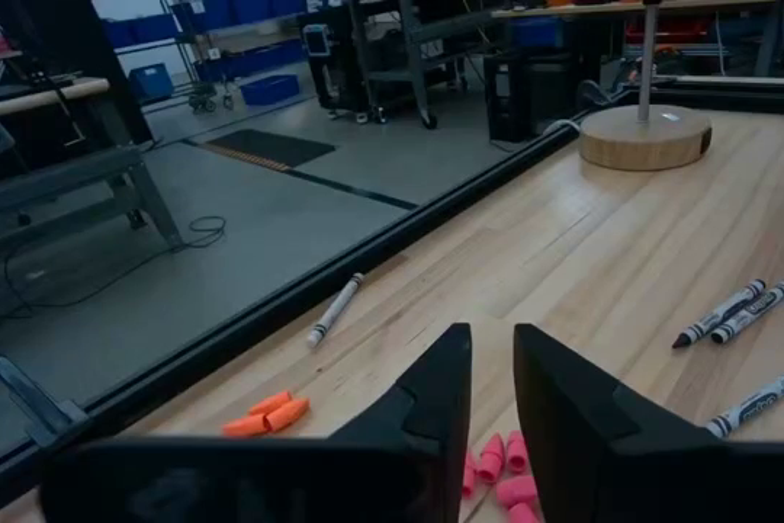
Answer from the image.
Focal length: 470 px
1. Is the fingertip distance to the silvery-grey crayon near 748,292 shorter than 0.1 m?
No
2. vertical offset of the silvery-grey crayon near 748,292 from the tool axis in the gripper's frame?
Down: 0.064 m
